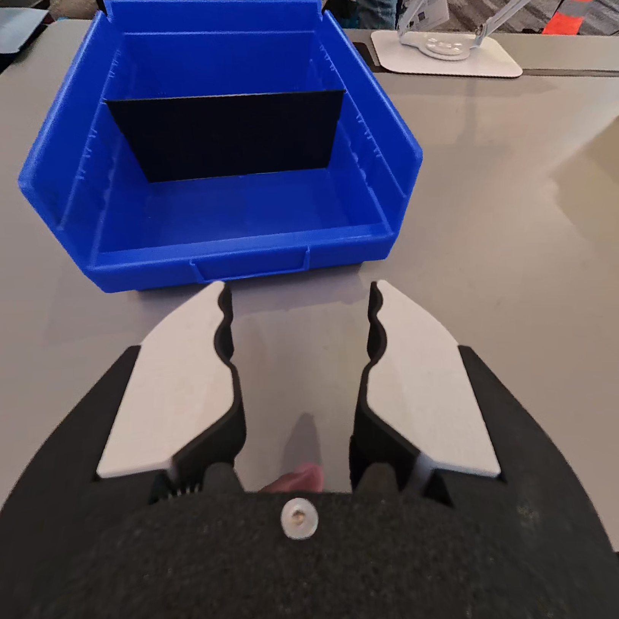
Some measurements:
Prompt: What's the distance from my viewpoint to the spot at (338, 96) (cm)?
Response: ~26.4 cm.

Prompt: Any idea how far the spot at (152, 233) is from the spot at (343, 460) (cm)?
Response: ~23.8 cm.

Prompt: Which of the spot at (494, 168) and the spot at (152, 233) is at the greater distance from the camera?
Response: The spot at (494, 168).

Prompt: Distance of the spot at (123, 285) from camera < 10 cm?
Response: No.

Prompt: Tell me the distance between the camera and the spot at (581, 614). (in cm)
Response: ~4.4 cm.

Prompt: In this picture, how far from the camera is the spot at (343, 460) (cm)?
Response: ~18.4 cm.

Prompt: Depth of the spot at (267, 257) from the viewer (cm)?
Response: ~20.6 cm.

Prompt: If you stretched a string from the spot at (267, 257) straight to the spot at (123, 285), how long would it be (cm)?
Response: ~9.8 cm.

